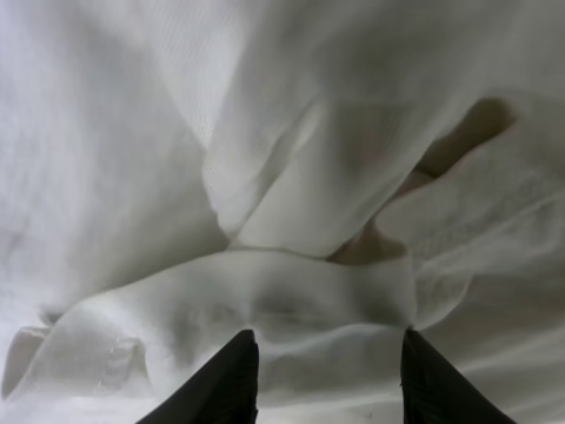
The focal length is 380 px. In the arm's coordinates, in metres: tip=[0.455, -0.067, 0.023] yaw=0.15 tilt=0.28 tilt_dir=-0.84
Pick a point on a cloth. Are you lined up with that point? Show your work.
Cloth: pixel (539, 265)
Going straight down, the gripper lands at: (325, 321)
Offset right in the image ≈ 0.063 m
Offset up in the image ≈ 0.007 m
Image right, in the arm's axes = (cos(yaw), sin(yaw)) = (cos(0.15), sin(0.15)) = (0.989, 0.149)
Image up, in the arm's axes = (-sin(yaw), cos(yaw)) = (-0.149, 0.989)
Move = offset right · image right + offset up · image up = 0.063 · (0.989, 0.149) + 0.007 · (-0.149, 0.989) = (0.061, 0.016) m
New position = tip + move = (0.455, -0.067) + (0.061, 0.016) = (0.516, -0.051) m
Length of the move = √(0.061² + 0.016²) = 0.063 m
Lined up (within 0.02 m)? 0.063 ≥ 0.02, so no
